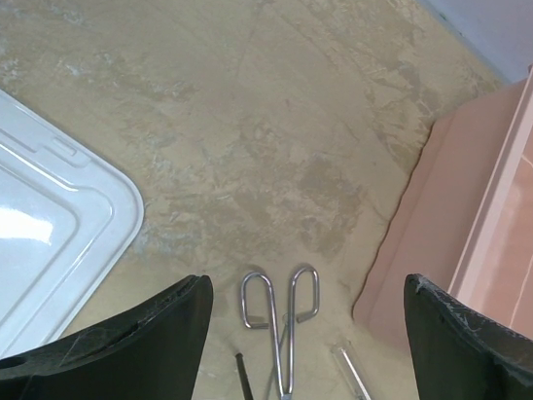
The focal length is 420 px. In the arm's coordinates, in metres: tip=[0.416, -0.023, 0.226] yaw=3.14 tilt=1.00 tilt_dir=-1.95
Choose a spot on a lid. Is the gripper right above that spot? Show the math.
Lid: at (25, 208)
Spot straight below the gripper: (183, 259)
Gap right in the image ≈ -0.103 m
Gap up in the image ≈ 0.036 m
Image right, in the arm's axes = (cos(yaw), sin(yaw)) = (cos(3.14), sin(3.14)) = (-1.000, 0.002)
Image up, in the arm's axes = (-sin(yaw), cos(yaw)) = (-0.002, -1.000)
Move = gap right · image right + gap up · image up = -0.103 · (-1.000, 0.002) + 0.036 · (-0.002, -1.000) = (0.103, -0.036) m
Goal = tip + move = (0.416, -0.023) + (0.103, -0.036) = (0.519, -0.059) m
Distance to move = √(0.103² + (-0.036)²) = 0.109 m
Lined up (within 0.02 m)? 0.109 ≥ 0.02, so no
